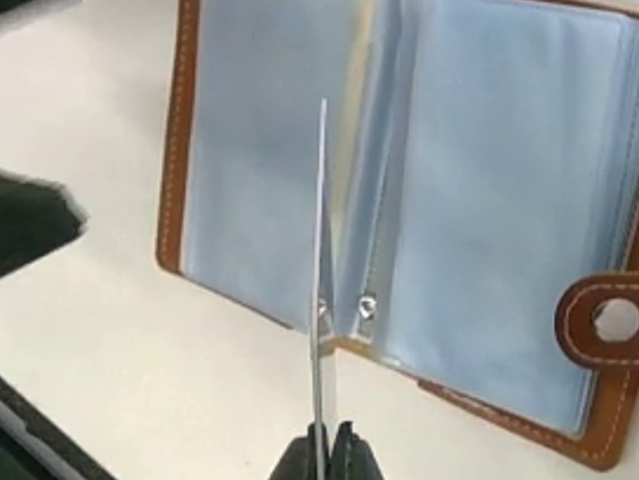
Depth check: is the surface at (50,321) in front of the surface at (583,121) from the camera's point of view? Write 1 for yes and 0 for no.
0
When you look at this photo, can you tell me which of the two, the surface at (518,158) or the surface at (177,434), is positioned farther away from the camera that took it?
surface at (177,434)
The surface at (346,460) vs the surface at (175,114), which is nearer the lens?
surface at (346,460)
